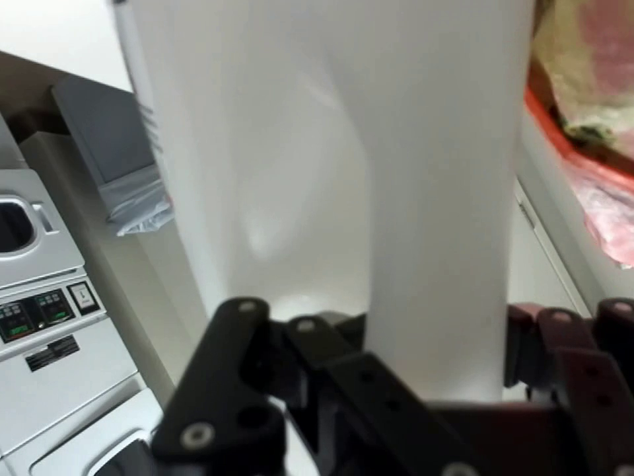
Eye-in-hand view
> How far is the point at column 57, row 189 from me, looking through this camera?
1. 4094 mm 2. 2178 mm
2. 2178 mm
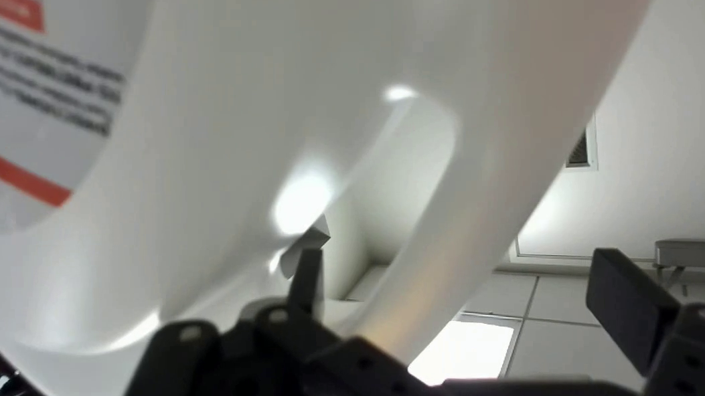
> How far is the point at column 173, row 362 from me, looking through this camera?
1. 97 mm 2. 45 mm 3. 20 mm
1. 97 mm
